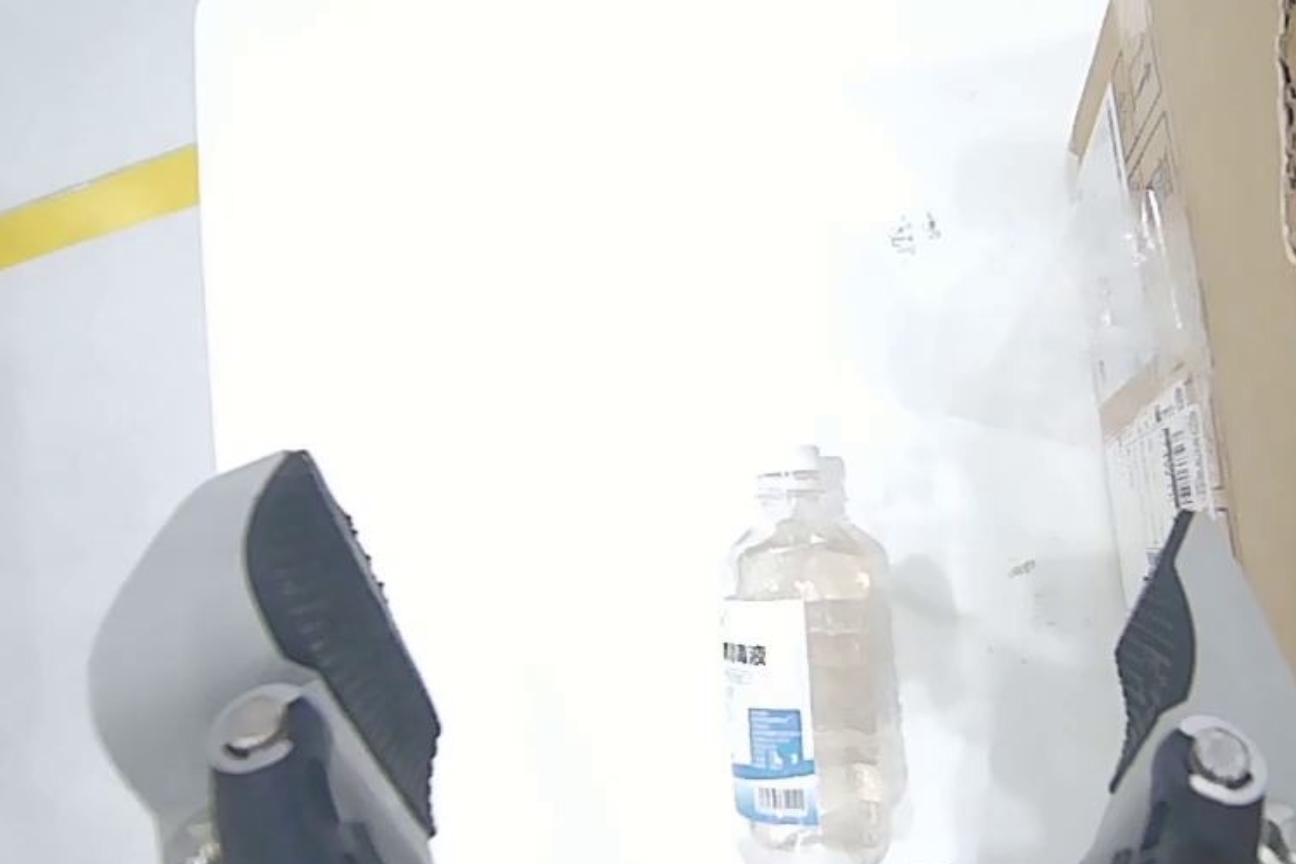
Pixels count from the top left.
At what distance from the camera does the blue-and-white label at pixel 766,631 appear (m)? Looks like 0.25 metres.
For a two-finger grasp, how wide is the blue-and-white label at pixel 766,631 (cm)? Maybe 3 centimetres.
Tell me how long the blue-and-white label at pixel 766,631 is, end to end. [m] I'd guess 0.07 metres.
